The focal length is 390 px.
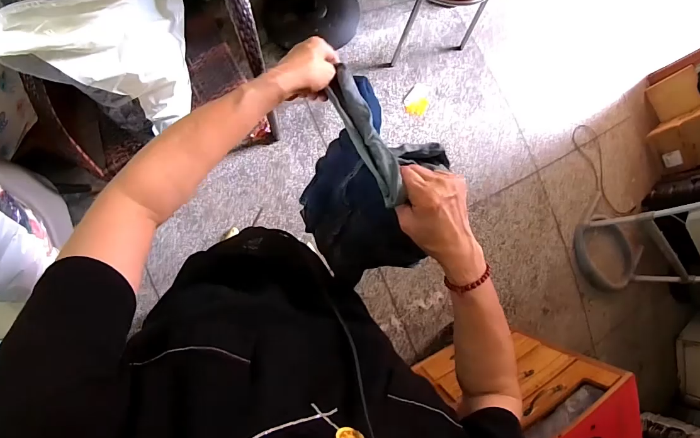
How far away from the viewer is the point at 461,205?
14.95 inches

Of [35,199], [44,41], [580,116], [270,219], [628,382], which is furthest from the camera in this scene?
[580,116]

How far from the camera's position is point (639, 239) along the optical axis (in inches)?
58.28

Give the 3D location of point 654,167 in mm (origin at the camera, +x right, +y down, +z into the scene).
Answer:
(1653, -218, 1610)

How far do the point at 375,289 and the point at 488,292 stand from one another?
103.2cm

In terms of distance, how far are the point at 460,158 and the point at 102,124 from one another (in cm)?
123.8

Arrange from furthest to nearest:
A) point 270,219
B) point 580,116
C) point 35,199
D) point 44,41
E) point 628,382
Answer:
point 580,116, point 270,219, point 35,199, point 628,382, point 44,41

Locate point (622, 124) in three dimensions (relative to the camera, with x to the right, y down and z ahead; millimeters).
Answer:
(1418, -440, 1601)

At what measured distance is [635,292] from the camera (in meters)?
1.449

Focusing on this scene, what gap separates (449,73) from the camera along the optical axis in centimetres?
147.7

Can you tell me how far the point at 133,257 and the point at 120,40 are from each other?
50.2 centimetres

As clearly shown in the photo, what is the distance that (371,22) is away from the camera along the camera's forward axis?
4.780ft

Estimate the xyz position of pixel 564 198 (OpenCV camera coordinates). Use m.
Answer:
(0.956, -0.069, 1.537)

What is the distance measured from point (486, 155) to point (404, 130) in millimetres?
360

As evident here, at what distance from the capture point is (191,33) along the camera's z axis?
3.166ft

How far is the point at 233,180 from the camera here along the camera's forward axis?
4.361 feet

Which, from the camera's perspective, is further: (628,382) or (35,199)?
(35,199)

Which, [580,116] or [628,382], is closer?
[628,382]

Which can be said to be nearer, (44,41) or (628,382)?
(44,41)

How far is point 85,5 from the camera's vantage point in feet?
1.368

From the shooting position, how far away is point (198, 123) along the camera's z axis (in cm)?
34.0

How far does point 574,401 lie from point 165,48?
1.208 meters

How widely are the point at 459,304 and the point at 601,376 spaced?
601 mm
